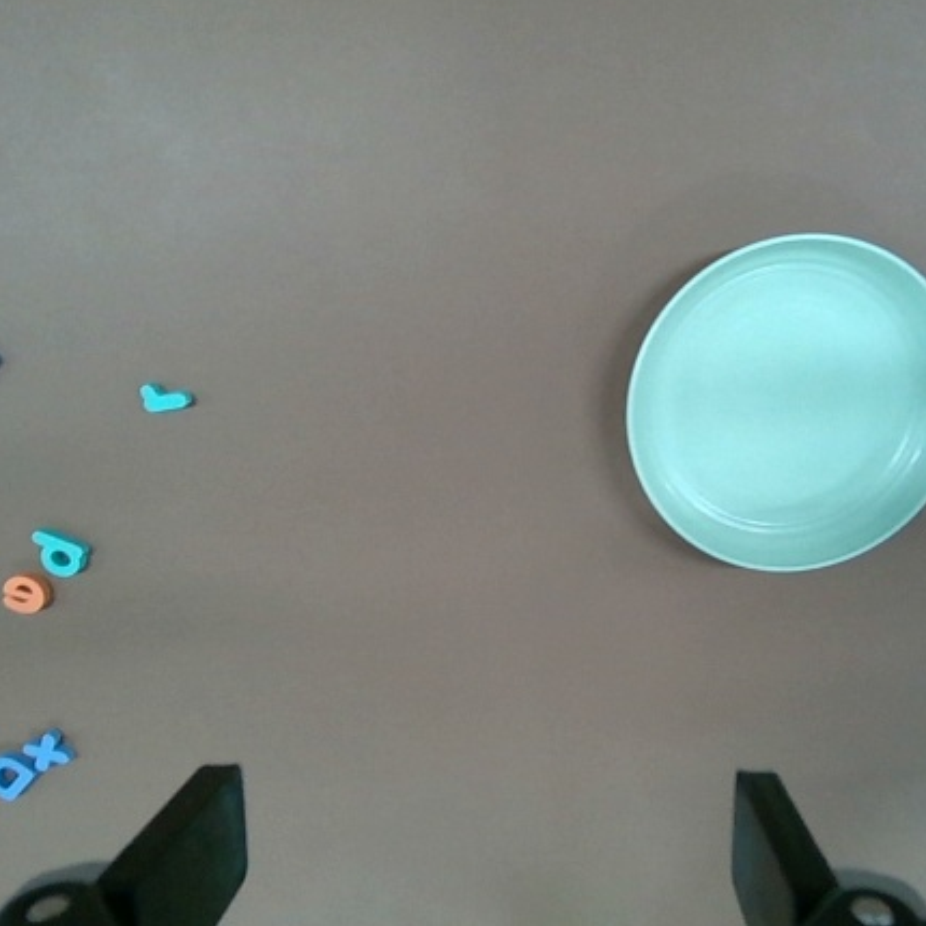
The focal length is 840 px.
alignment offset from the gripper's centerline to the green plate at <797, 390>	Right: 16.1 cm, up: 7.7 cm.
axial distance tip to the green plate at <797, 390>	34.5 cm.
